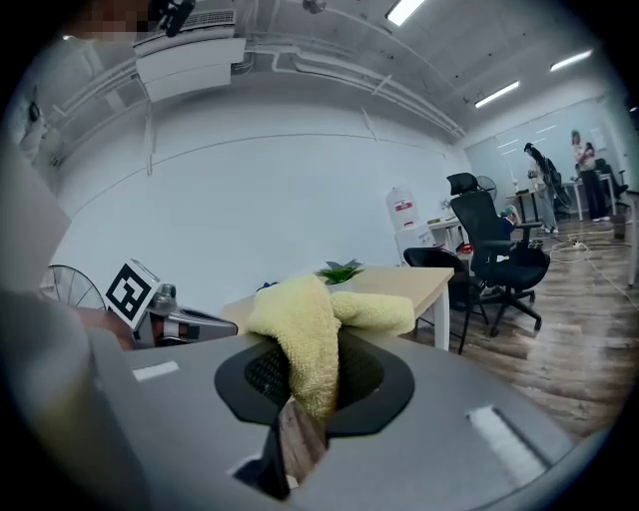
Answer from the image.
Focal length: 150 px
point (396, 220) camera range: 1636 mm.
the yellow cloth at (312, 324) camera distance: 81 mm.
